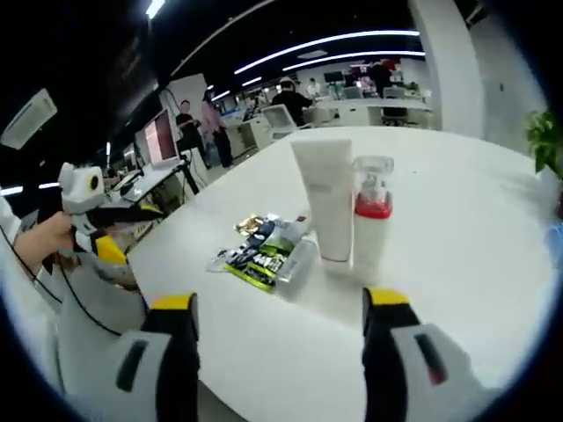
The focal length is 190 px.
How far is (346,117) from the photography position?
79.32 inches

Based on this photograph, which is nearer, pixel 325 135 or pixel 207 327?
pixel 207 327

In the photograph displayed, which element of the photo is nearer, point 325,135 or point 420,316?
point 420,316

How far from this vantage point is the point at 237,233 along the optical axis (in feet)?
1.297

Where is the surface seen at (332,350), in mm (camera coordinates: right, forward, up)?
(60, 160, -161)

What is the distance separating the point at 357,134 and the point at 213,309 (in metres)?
0.880

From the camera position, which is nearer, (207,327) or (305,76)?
(207,327)

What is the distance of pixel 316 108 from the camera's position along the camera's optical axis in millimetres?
2238

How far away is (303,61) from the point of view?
3.990 meters

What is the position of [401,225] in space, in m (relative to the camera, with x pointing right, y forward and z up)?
(0.219, 0.279, -0.028)

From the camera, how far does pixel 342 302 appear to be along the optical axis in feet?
0.684

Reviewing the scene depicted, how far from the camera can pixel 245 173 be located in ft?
2.279

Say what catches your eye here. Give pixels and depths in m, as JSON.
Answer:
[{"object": "bottle", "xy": [370, 224], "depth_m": 0.161}, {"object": "tube", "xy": [323, 197], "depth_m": 0.187}]

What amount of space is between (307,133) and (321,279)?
0.953 meters

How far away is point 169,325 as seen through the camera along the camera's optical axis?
0.061 meters

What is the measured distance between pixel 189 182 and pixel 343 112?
202.6 centimetres

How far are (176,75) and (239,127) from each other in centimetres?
254.8

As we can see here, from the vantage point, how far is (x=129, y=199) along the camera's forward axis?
53.4 cm
